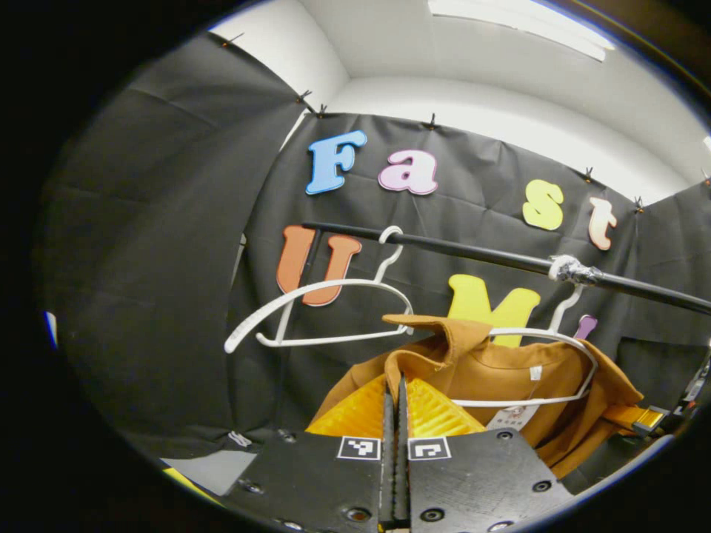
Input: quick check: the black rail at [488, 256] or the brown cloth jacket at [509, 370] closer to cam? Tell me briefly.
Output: The brown cloth jacket.
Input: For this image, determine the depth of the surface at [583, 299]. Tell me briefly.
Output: Roughly 554 mm from the viewpoint.
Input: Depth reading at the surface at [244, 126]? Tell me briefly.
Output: Roughly 722 mm from the viewpoint.
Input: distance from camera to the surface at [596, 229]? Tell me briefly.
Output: 526 mm or so.
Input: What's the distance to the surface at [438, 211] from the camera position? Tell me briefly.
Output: Its depth is about 748 mm.
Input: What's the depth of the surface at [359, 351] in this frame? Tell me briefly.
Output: Its depth is about 754 mm.
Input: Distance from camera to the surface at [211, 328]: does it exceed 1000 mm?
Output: No.
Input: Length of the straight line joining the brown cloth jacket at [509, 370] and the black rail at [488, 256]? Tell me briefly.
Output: They're about 136 mm apart.
